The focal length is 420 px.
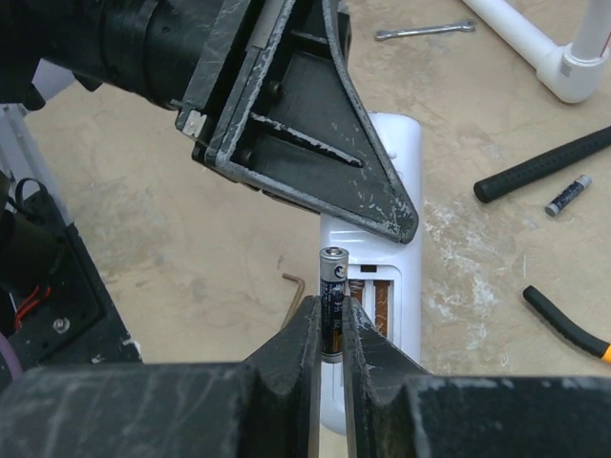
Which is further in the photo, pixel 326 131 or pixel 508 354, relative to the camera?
pixel 508 354

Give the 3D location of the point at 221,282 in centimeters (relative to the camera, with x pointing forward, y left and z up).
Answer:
(37.0, 7.2, -4.7)

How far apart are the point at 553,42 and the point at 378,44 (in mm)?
179

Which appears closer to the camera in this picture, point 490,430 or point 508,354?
point 490,430

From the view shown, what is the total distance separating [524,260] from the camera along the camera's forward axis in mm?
301

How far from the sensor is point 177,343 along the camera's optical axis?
0.355 meters

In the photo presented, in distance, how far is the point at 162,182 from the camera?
45.0 centimetres

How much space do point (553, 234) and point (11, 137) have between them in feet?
2.106

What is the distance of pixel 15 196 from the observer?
1.637 ft

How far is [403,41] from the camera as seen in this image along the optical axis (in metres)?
0.451

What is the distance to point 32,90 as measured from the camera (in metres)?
0.217

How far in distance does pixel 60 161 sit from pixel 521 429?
583 mm

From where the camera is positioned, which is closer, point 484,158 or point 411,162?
point 411,162

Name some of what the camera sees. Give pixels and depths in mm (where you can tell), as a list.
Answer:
- remote control (404,157): 177 mm
- battery (334,305)
- hammer (586,148): 314 mm

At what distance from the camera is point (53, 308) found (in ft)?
1.317

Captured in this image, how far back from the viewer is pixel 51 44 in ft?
0.667

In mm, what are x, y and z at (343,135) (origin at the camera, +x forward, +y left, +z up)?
(170, -16, 38)

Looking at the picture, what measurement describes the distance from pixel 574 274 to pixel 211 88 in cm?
27.7
